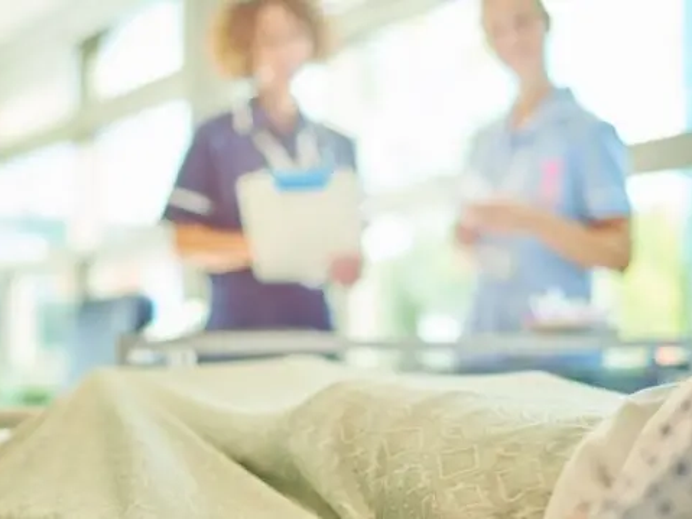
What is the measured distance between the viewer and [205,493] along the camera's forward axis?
992 millimetres

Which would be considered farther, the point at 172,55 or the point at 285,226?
the point at 172,55

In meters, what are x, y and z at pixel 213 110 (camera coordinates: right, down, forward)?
(-0.27, -0.30, 2.34)

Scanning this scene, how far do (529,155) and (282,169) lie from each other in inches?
19.3

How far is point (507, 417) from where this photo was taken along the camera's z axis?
33.8 inches

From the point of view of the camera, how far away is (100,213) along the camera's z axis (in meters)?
3.17

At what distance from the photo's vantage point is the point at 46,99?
3.33 m

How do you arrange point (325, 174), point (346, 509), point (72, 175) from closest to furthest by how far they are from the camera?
point (346, 509), point (325, 174), point (72, 175)

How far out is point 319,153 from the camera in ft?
7.02

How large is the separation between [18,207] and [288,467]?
107 inches

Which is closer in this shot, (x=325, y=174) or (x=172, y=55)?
(x=325, y=174)

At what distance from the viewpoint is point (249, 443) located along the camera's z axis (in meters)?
1.06

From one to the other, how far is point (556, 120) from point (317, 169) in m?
0.49

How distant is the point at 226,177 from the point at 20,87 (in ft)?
4.90

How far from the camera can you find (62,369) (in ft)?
10.4

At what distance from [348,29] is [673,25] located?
2.40 feet

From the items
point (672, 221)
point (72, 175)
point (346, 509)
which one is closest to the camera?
point (346, 509)

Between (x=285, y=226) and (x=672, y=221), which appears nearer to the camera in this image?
(x=672, y=221)

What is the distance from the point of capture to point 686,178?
5.49 ft

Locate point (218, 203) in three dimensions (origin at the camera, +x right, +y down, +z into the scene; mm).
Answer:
(-239, -106, 2147)

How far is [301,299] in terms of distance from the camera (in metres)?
2.12

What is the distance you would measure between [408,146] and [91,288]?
134 centimetres

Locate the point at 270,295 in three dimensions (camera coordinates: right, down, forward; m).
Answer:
(-0.14, 0.07, 2.11)
